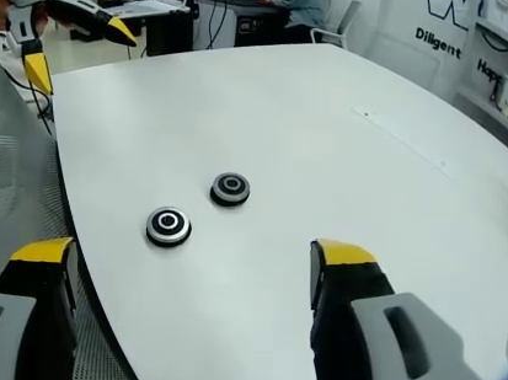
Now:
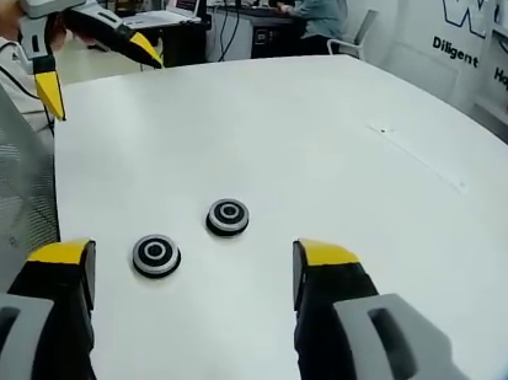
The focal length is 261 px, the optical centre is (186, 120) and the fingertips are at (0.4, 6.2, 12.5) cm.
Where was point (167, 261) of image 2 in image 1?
[180, 230]
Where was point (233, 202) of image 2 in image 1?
[235, 175]
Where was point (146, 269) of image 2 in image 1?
[160, 239]
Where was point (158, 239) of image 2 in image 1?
[169, 210]
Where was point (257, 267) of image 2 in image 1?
[260, 236]
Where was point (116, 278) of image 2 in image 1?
[131, 249]
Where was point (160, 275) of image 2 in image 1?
[174, 244]
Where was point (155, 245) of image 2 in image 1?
[168, 216]
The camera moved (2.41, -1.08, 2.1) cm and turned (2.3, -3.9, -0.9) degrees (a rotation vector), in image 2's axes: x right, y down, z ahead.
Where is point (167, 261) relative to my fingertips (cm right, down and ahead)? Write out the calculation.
Same point in image 1: (180, 230)
Lens distortion: large, but it mostly cancels out here
Corrected for the turn = (180, 230) rotated by (-2.3, 3.9, 0.9) degrees = (196, 243)
Parallax in x = 196 - 167 = 29 px
Pixels from centre = 196 - 186 = 10 px
Depth = (focal length * move right - pixels from centre * move ahead) / parallax = (261 * 2.41 - 10 * 2.1) / 29 = (629.01 - 21) / 29 = 608.01 / 29 = 21.0 cm
Right of the camera ~ -1.7 cm
Down from the camera ~ 12.7 cm
From the fingertips = (right, down, depth) - fingertips = (-1.7, 12.7, 21.0) - (0.4, 6.2, 12.5) = (-2.1, 6.5, 8.5) cm
Is that point where the fingertips would close? no
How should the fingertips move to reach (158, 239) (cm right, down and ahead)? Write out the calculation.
Same point in image 1: (169, 210)
Lens distortion: too large to triangulate
Estimated depth ~ 22.3 cm
Right of the camera ~ -2.7 cm
Down from the camera ~ 11.0 cm
From the fingertips = (right, down, depth) - fingertips = (-2.7, 11.0, 22.3) - (0.4, 6.2, 12.5) = (-3.1, 4.8, 9.8) cm
Is that point where the fingertips would close? no
